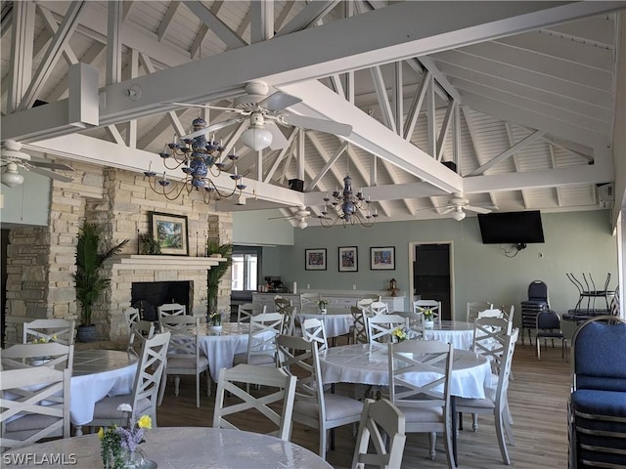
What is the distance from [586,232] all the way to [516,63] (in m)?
6.35

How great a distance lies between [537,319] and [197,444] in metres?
8.01

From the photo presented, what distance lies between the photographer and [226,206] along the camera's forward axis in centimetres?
969

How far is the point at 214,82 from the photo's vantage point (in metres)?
3.11

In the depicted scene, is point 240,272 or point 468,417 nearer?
point 468,417

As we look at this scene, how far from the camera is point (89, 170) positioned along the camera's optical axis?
7480 millimetres

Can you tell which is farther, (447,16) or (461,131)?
(461,131)

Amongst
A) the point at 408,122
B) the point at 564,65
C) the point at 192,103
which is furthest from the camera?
the point at 408,122

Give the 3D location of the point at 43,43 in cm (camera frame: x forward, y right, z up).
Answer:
(550, -305, 216)

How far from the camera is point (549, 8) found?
84.7 inches

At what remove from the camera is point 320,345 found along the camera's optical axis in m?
6.36

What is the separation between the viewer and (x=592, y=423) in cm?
295

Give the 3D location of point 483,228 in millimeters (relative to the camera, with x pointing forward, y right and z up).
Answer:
(10695, 3753, 140)

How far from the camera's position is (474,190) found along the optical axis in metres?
7.34

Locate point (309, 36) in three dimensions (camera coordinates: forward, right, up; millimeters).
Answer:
(2744, -19, 1117)

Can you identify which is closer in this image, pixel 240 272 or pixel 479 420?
pixel 479 420

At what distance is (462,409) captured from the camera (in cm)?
392

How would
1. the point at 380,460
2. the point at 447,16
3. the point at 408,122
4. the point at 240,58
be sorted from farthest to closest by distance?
the point at 408,122 > the point at 240,58 > the point at 447,16 > the point at 380,460

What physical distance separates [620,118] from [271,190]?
207 inches

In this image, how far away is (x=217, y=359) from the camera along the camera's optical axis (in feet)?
18.3

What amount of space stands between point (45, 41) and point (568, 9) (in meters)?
5.47

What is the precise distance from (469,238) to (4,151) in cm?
921

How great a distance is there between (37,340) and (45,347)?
3.30 feet
